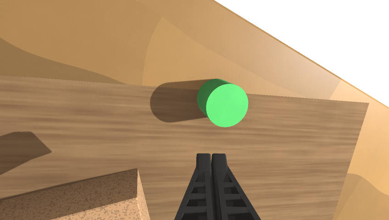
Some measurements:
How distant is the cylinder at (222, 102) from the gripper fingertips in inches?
2.3 inches
